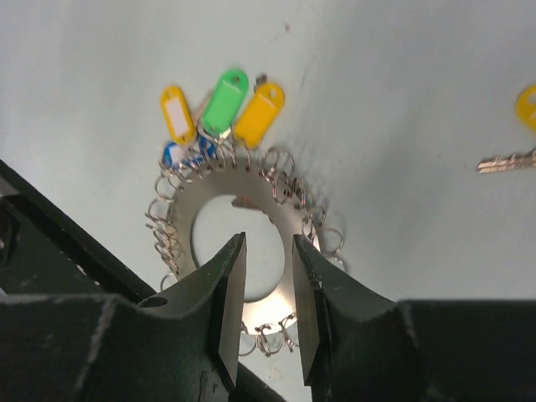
<question>For someone standing across from the camera and looking straight back at it, is the small key seen at <517, 161> to the right or left of the yellow-tagged key seen at <266, 102>?</question>
<answer>Left.</answer>
<question>Between the yellow tag seen at <523, 110> and the image centre, which has the smaller pixel x-coordinate, the centre or the object?</question>
<answer>The centre.</answer>
<question>For someone looking through this camera's viewfinder, is the yellow tag seen at <523, 110> on their right or left?</question>
<answer>Right.</answer>
<question>Of the right or left border of the picture, which does the small key seen at <517, 161> sit nearer to?</question>
<answer>Right.</answer>
